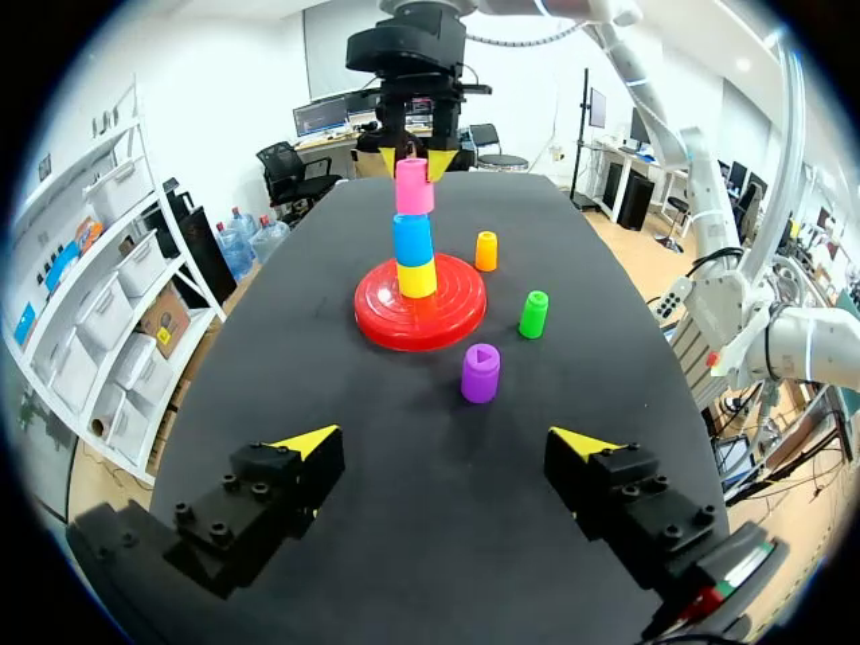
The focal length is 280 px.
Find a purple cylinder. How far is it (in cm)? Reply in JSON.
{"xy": [481, 363], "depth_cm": 24.0}
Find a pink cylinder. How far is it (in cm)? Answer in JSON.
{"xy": [413, 188], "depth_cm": 25.4}
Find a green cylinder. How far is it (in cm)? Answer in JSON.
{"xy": [535, 308], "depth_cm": 29.4}
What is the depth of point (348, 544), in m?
0.17
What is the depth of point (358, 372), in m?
0.30
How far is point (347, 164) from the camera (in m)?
2.59
